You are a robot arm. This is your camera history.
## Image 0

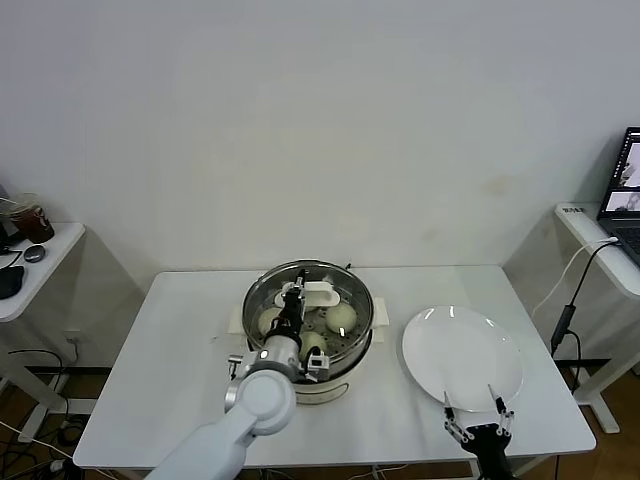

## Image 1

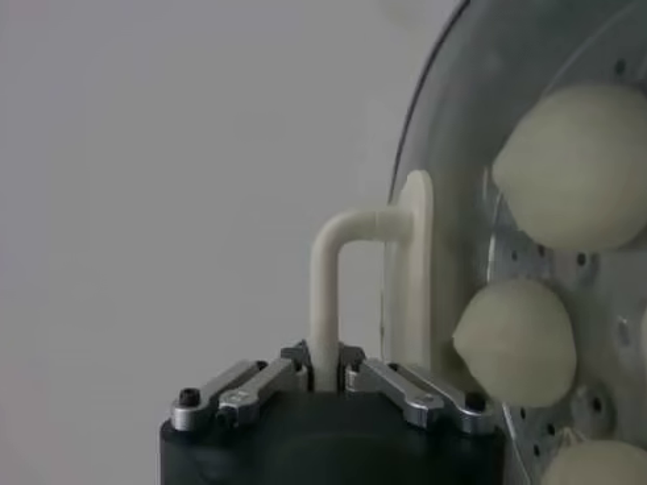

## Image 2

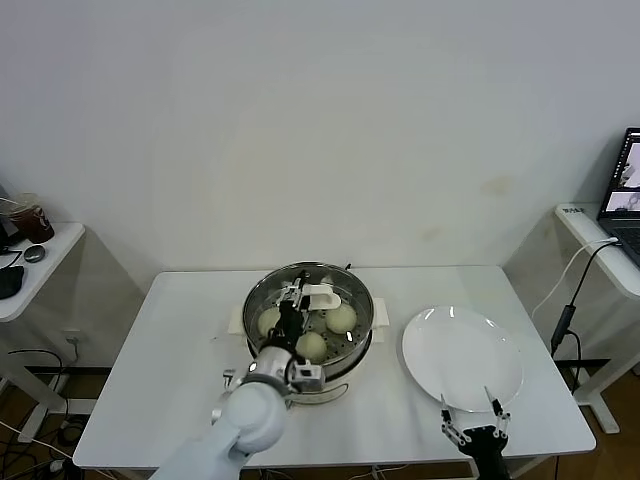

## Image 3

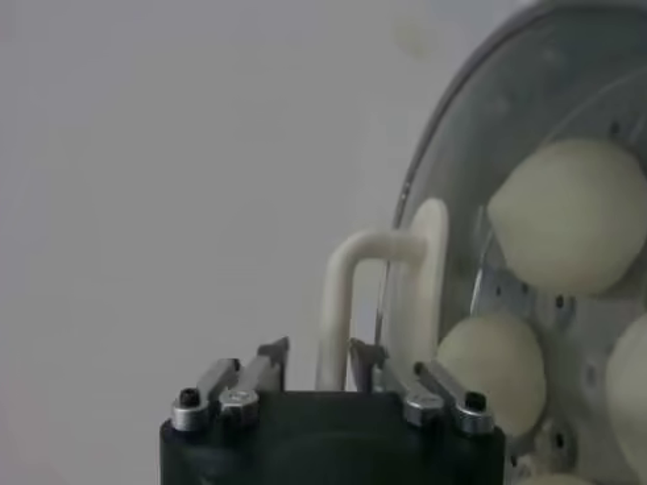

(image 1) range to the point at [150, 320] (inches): 18.7
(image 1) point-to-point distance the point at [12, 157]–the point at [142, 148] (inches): 5.9
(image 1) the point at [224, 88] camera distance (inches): 20.6
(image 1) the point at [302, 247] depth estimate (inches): 20.0
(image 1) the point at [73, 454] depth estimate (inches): 17.6
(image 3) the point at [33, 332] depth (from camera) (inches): 17.9
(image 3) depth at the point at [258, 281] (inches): 19.9
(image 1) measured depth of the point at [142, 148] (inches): 19.7
